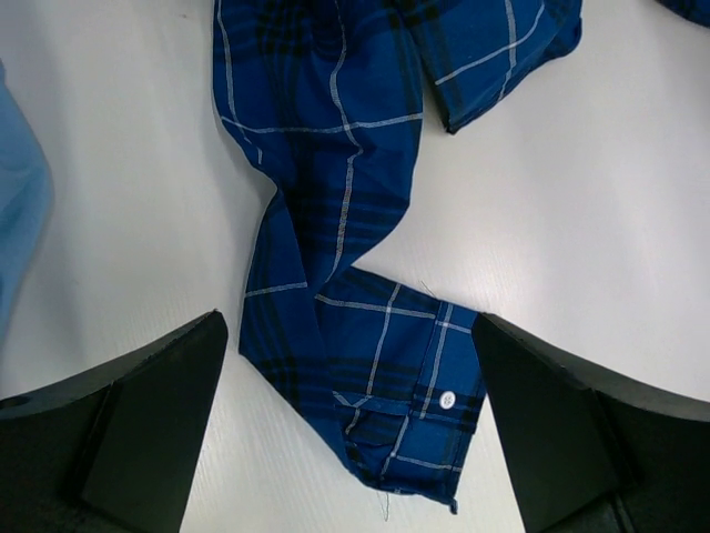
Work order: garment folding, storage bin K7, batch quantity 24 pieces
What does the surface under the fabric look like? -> It is a plain, smooth white surface, like a tabletop.
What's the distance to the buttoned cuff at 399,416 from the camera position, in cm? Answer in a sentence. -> The distance between the camera and the buttoned cuff at 399,416 comes out to 29.2 cm.
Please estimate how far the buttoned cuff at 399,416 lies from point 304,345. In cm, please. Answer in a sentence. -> The buttoned cuff at 399,416 and point 304,345 are 8.9 cm apart.
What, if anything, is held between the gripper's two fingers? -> Nothing is gripped; the fingers are open on either side of the end of a plaid sleeve.
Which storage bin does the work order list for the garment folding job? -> Bin K7
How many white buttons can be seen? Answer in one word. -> One
